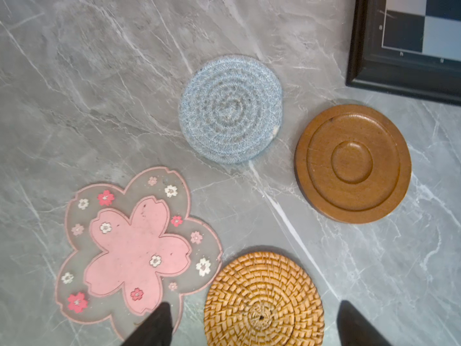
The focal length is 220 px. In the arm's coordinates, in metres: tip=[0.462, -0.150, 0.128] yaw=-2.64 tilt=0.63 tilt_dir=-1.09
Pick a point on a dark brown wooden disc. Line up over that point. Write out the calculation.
Dark brown wooden disc: at (352, 162)
Spot straight below the gripper: (251, 270)
Offset right in the picture ≈ 0.101 m
Offset up in the picture ≈ 0.094 m
Picture right, in the arm's axes = (cos(yaw), sin(yaw)) = (cos(-2.64), sin(-2.64)) = (-0.877, -0.481)
Picture up, in the arm's axes = (-sin(yaw), cos(yaw)) = (0.481, -0.877)
Move = offset right × picture right + offset up × picture up = 0.101 × (-0.877, -0.481) + 0.094 × (0.481, -0.877) = (-0.043, -0.131) m
Target = tip + move = (0.462, -0.150) + (-0.043, -0.131) = (0.419, -0.281) m
Distance to move = √((-0.043)² + (-0.131)²) = 0.138 m
Lined up to begin with (within 0.02 m)? 0.138 ≥ 0.02, so no
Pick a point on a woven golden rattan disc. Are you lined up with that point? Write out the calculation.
Woven golden rattan disc: at (263, 315)
Spot straight below the gripper: (251, 270)
Offset right in the picture ≈ 0.011 m
Offset up in the picture ≈ -0.038 m
Picture right, in the arm's axes = (cos(yaw), sin(yaw)) = (cos(-2.64), sin(-2.64)) = (-0.877, -0.481)
Picture up, in the arm's axes = (-sin(yaw), cos(yaw)) = (0.481, -0.877)
Move = offset right × picture right + offset up × picture up = 0.011 × (-0.877, -0.481) + (-0.038) × (0.481, -0.877) = (-0.028, 0.028) m
Target = tip + move = (0.462, -0.150) + (-0.028, 0.028) = (0.434, -0.122) m
Distance to move = √((-0.028)² + 0.028²) = 0.040 m
Lined up (within 0.02 m)? 0.040 ≥ 0.02, so no
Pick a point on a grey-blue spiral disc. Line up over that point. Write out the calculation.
Grey-blue spiral disc: at (230, 109)
Spot straight below the gripper: (251, 270)
Offset right in the picture ≈ -0.020 m
Offset up in the picture ≈ 0.147 m
Picture right, in the arm's axes = (cos(yaw), sin(yaw)) = (cos(-2.64), sin(-2.64)) = (-0.877, -0.481)
Picture up, in the arm's axes = (-sin(yaw), cos(yaw)) = (0.481, -0.877)
Move = offset right × picture right + offset up × picture up = -0.020 × (-0.877, -0.481) + 0.147 × (0.481, -0.877) = (0.088, -0.119) m
Target = tip + move = (0.462, -0.150) + (0.088, -0.119) = (0.550, -0.269) m
Distance to move = √(0.088² + (-0.119)²) = 0.148 m
Lined up to begin with (within 0.02 m)? 0.148 ≥ 0.02, so no
